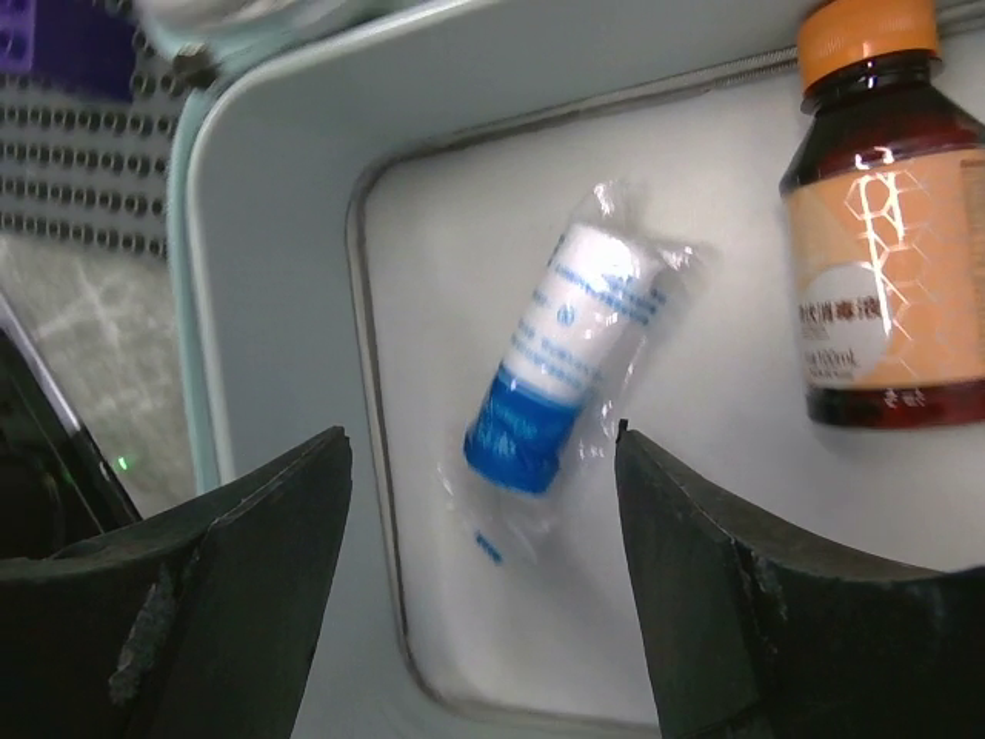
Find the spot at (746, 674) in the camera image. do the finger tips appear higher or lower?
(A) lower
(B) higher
(B) higher

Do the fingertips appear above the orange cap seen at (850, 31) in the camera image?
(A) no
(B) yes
(A) no

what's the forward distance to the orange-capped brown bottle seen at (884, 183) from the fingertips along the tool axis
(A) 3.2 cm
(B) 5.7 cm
(A) 3.2 cm

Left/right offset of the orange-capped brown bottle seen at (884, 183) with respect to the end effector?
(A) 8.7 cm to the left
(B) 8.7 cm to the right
(B) 8.7 cm to the right

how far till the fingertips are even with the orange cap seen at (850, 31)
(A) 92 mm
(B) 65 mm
(B) 65 mm

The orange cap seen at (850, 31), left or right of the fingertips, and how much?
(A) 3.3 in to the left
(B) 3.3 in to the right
(B) 3.3 in to the right

